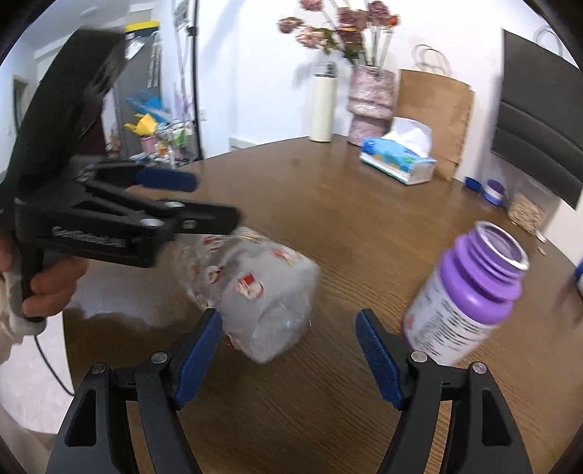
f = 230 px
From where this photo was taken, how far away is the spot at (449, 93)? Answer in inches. 14.7 inches
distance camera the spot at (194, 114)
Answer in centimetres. 73.5 centimetres
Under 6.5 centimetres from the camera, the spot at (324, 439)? Nope
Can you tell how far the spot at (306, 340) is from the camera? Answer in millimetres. 150 millimetres
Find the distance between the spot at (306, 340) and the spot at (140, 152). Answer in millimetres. 2760 millimetres
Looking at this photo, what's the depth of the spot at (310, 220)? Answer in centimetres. 27.1 centimetres
